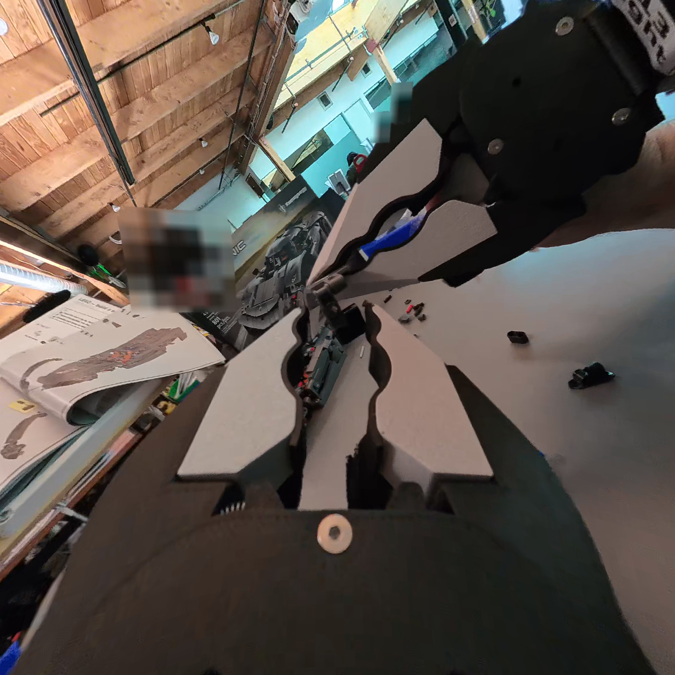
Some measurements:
The open instruction booklet at [109, 354] sits 44 cm from the camera.
The dark partly built lego assembly at [323, 368] sits 41 cm from the camera.
The white table at [547, 420] sits 19 cm from the camera.
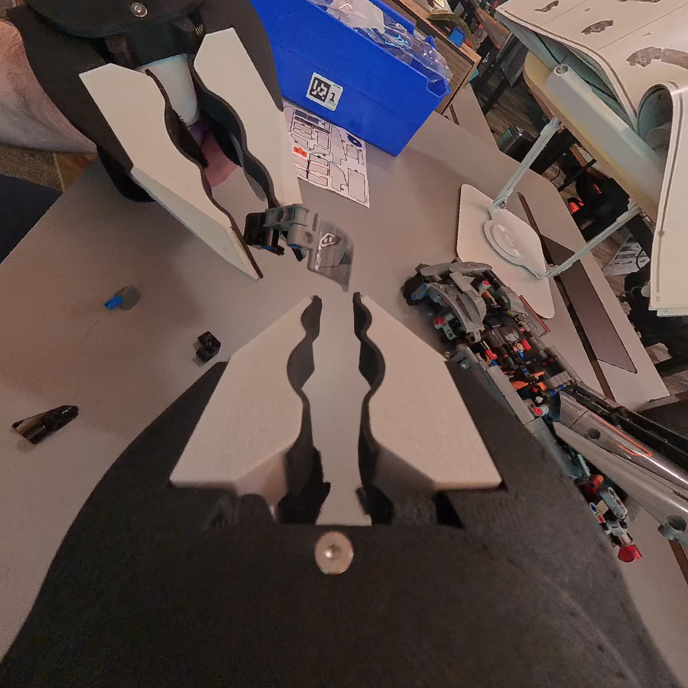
The curved grey panel at [329, 254] sits 14 cm from the camera.
The partly built grey Lego car at [514, 352] sits 31 cm from the camera.
The surface at [261, 336] sits 10 cm from the camera.
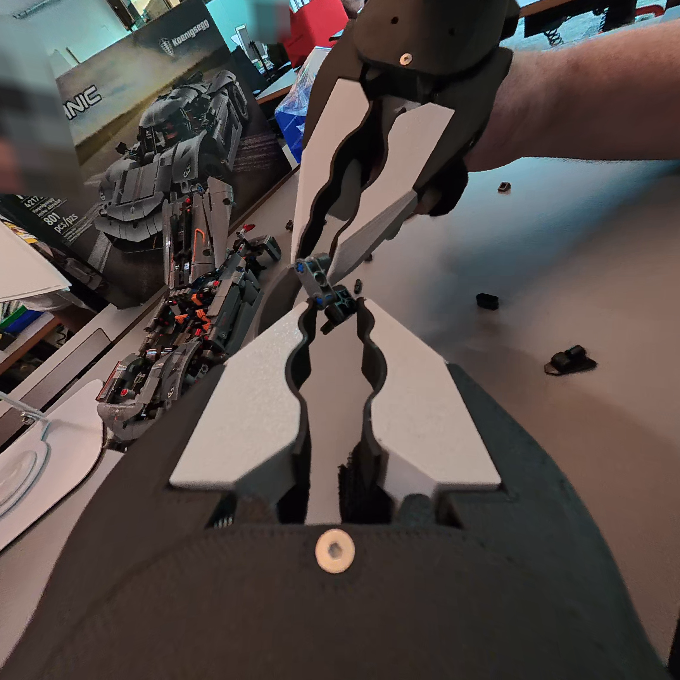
The partly built grey Lego car at [191, 325] sits 32 cm from the camera.
The surface at [533, 218] sits 26 cm from the camera.
The small grey-and-black Lego sub-assembly at [321, 285] sits 13 cm from the camera.
